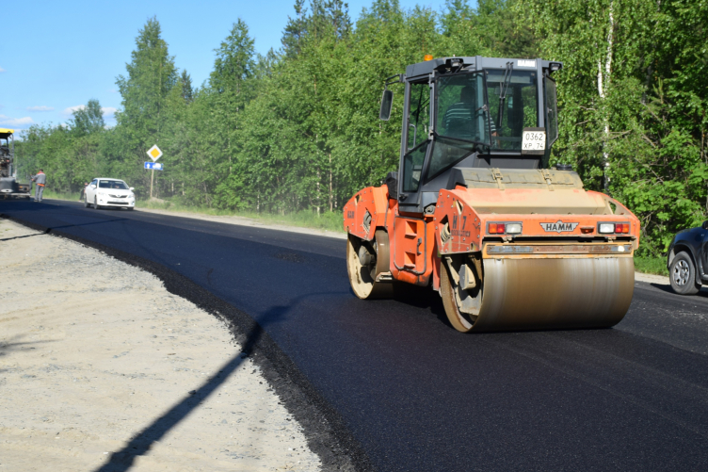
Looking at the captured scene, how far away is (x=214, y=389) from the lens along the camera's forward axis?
5674 mm

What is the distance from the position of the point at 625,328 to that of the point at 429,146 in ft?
10.2

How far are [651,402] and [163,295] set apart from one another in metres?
7.13

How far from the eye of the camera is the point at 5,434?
4317 millimetres

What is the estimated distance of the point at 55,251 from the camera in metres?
15.6

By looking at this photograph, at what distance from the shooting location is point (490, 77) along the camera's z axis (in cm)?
821

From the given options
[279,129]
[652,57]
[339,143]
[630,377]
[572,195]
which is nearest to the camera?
[630,377]

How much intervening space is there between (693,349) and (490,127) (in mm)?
3209

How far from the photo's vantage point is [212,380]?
597cm

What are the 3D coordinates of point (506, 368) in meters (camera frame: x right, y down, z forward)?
(1.34, 1.17, 6.14)

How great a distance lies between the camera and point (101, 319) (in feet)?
27.3

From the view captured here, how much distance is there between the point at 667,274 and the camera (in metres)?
15.0

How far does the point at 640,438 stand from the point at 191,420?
2992 millimetres

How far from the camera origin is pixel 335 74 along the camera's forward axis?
35397 mm

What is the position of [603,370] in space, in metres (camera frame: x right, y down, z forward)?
(2.16, 1.17, 6.07)

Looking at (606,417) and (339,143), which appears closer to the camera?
(606,417)

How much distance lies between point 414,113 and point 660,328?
393 centimetres

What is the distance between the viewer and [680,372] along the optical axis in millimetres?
6063

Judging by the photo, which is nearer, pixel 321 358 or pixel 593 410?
pixel 593 410

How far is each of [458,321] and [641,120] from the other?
47.4 feet

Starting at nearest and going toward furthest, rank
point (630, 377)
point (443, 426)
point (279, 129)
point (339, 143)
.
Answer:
1. point (443, 426)
2. point (630, 377)
3. point (339, 143)
4. point (279, 129)

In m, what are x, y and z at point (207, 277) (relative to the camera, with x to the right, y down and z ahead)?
(-2.57, 0.73, 12.21)
